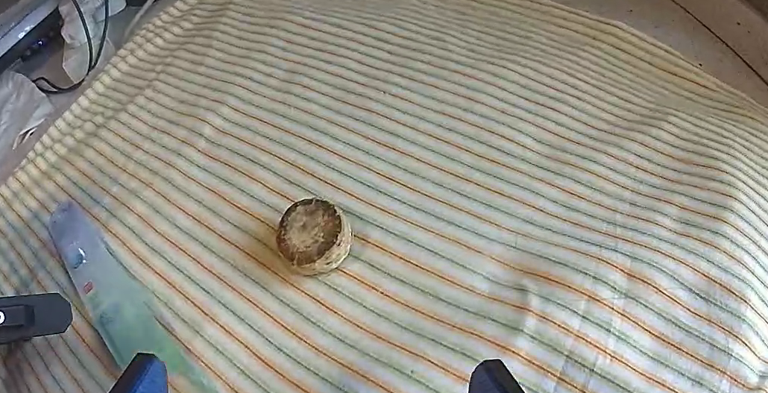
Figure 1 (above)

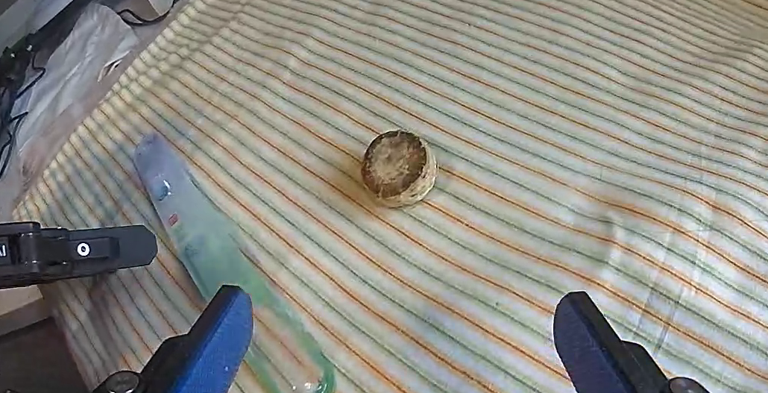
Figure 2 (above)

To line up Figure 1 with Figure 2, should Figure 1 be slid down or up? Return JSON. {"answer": "up"}
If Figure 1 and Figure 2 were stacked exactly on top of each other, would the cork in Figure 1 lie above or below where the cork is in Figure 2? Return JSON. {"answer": "below"}
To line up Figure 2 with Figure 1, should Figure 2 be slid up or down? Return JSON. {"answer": "down"}
